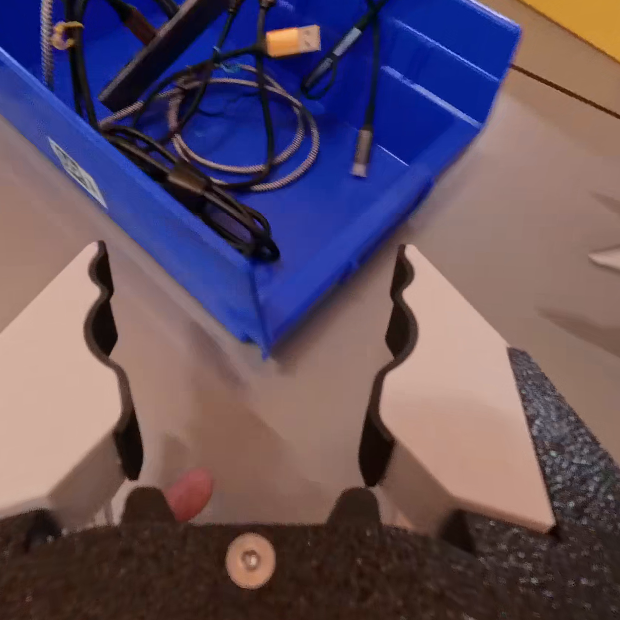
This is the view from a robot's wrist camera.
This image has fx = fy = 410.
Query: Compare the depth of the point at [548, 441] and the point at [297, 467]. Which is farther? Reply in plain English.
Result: The point at [297, 467].
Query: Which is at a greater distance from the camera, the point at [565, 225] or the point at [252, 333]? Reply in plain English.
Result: The farther one is the point at [565, 225].
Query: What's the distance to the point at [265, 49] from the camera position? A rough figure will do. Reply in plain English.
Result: It's 23 cm away.
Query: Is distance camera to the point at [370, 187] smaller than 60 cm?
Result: Yes
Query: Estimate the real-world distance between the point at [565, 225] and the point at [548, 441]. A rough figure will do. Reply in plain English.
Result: I get 29 cm.
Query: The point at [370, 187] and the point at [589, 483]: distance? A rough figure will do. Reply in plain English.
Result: 25 cm
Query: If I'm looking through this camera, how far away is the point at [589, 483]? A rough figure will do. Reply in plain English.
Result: That's 7 cm.
